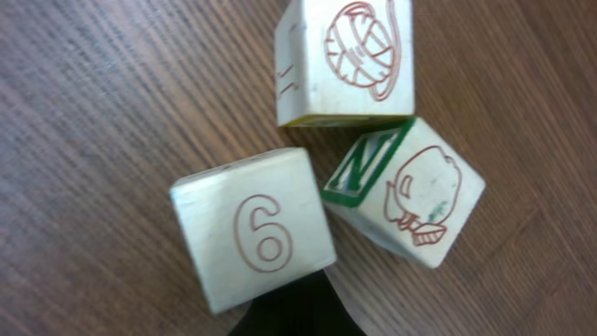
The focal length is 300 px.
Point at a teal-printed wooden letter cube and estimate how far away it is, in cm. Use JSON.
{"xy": [403, 189], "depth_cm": 7.6}
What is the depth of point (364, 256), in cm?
10.7
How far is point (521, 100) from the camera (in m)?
0.13
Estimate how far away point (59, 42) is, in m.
0.08
